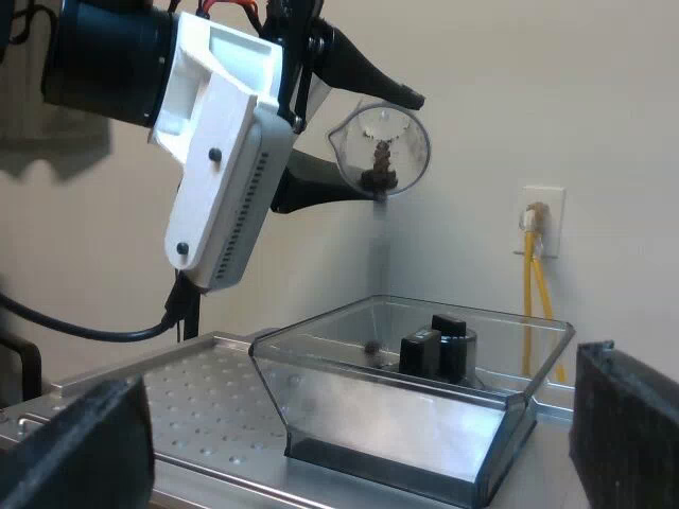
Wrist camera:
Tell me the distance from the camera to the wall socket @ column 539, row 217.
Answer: 110.8 centimetres
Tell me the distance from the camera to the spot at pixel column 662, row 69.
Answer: 101.7 centimetres
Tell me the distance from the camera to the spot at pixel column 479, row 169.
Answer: 117.3 centimetres
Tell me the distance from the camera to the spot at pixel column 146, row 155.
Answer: 156.3 centimetres
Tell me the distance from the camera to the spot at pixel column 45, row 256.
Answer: 179.9 centimetres
